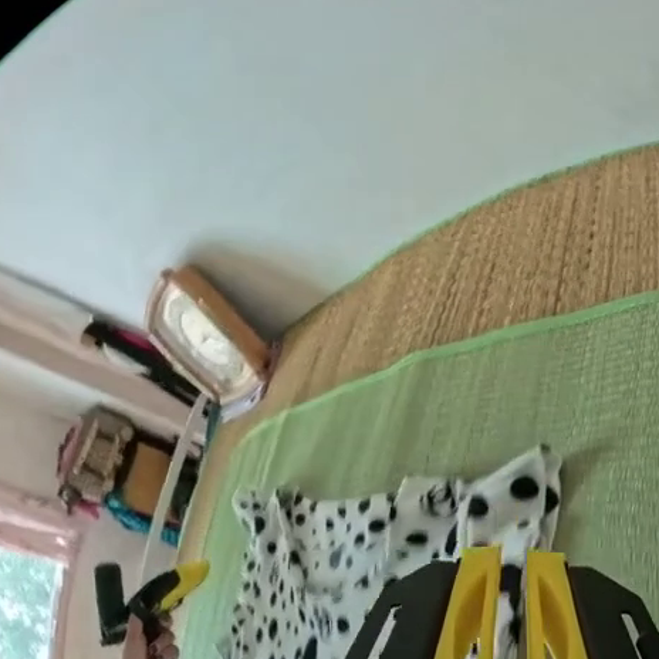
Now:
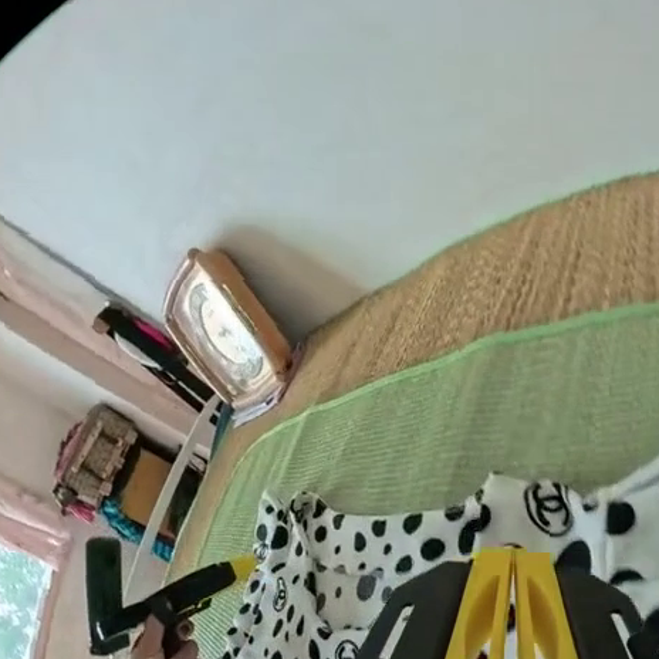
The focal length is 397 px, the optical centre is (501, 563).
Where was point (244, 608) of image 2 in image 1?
[246, 586]
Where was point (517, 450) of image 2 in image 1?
[432, 457]
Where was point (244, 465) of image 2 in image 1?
[235, 460]
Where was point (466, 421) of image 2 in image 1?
[399, 431]
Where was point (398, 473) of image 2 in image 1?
[353, 472]
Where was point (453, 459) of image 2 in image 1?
[388, 463]
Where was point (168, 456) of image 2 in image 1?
[166, 448]
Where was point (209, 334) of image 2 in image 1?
[191, 340]
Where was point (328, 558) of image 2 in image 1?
[308, 539]
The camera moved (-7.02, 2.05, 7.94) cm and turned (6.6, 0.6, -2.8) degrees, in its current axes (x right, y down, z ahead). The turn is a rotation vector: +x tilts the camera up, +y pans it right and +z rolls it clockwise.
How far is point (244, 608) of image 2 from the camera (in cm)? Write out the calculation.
Same point in image 1: (246, 586)
Lens distortion: too large to triangulate
Depth ~ 38.7 cm
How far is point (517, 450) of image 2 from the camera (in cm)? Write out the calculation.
Same point in image 1: (432, 457)
Lens distortion: small
Without the rotation = (432, 457) rotated by (-6.6, -0.6, 2.8) degrees = (433, 501)
Disparity in x = 433 - 517 = -84 px
Pixels from centre = 433 - 501 = -68 px
Depth = (focal length * move right - pixels from centre * move ahead) / disparity = (397 * (-7.02) - (-68) * 7.94) / (-84) = (-2786.94 - (-539.92)) / (-84) = -2247.02 / (-84) = 26.8 cm
